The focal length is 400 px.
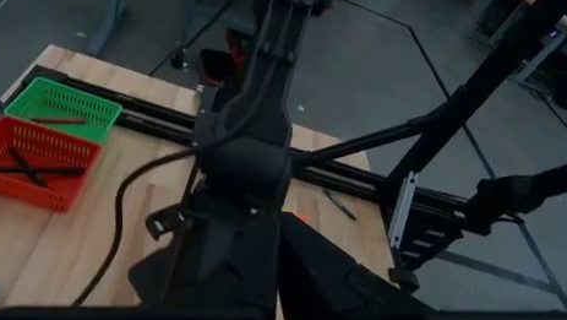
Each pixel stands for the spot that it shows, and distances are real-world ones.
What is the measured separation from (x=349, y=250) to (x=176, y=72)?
6.284 feet

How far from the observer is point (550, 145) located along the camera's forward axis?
409.1cm

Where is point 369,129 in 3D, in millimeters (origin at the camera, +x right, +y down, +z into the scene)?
(595, -215, 2869)

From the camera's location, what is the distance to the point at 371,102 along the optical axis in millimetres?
3193

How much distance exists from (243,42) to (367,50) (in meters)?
1.920

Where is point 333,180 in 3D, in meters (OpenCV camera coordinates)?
(0.103, 0.044, 0.849)

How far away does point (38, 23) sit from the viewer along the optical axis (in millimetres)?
2200

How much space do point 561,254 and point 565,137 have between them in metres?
2.169

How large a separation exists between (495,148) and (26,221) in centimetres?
366.7

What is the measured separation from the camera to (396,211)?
81.7 centimetres

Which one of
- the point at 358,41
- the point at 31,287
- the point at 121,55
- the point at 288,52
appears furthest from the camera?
the point at 358,41

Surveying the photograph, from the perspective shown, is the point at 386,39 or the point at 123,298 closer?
the point at 123,298

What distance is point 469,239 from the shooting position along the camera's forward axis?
2.448 metres

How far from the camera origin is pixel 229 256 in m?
0.076

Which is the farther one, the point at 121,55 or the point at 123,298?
the point at 121,55

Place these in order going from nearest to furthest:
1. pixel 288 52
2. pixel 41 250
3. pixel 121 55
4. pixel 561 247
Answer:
pixel 288 52, pixel 41 250, pixel 121 55, pixel 561 247

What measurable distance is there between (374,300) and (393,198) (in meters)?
0.816

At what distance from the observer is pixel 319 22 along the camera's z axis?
157.68 inches

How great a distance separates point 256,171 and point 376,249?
0.521m

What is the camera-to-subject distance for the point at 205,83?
2.361m

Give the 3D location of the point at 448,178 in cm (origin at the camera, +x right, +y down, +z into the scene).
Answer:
(113.7, 12.8, 286.0)

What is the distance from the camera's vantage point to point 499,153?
3460 millimetres

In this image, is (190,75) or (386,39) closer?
(190,75)
